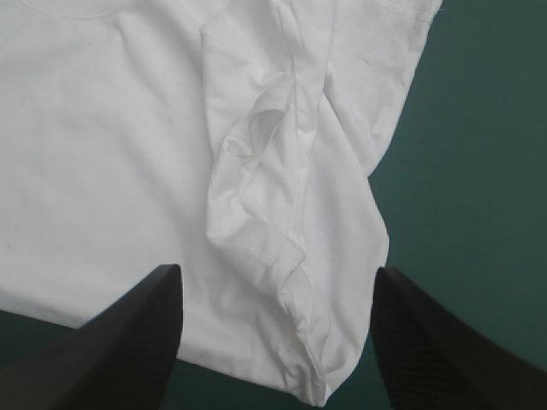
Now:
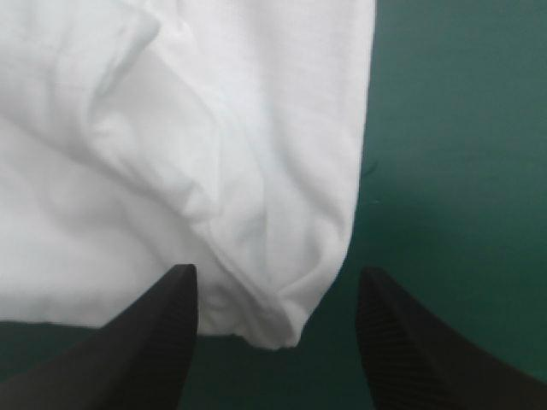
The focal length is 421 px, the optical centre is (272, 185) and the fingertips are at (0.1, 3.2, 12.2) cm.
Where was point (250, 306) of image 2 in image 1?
[311, 377]
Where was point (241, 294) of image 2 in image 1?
[309, 370]
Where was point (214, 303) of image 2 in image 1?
[292, 372]
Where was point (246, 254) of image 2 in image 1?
[317, 352]
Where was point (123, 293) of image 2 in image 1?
[243, 356]
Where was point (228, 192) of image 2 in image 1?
[315, 322]
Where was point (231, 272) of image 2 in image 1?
[310, 358]
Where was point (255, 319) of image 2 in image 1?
[311, 385]
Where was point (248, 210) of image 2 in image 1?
[322, 332]
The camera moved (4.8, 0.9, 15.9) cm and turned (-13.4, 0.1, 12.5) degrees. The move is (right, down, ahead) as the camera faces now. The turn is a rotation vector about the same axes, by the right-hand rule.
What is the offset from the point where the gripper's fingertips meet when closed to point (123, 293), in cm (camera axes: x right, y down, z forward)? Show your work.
Match in image 1: (243, 356)
Lens distortion: small
With the camera's turn undone = (243, 356) rotated by (13.4, -0.1, -12.5) degrees = (269, 252)
Disparity in x = 269 - 123 = 146 px
Pixels from centre = 269 - 272 = -3 px
Depth = (focal length * move right - pixels from centre * move ahead) / disparity = (421 * 4.8 - (-3) * 15.9) / 146 = (2020.8 - (-47.7)) / 146 = 2068.5 / 146 = 14.2 cm
Right of the camera = (x - centre x) * depth / focal length = (123 - 272) * 14.2 / 421 = -5.0 cm
Down from the camera = (y - centre y) * depth / focal length = (293 - 185) * 14.2 / 421 = 3.6 cm
From the fingertips = (right, down, depth) - fingertips = (-5.0, 3.6, 14.2) - (0.1, 3.2, 12.2) = (-5.1, 0.4, 2.0) cm
Between the fingers? no
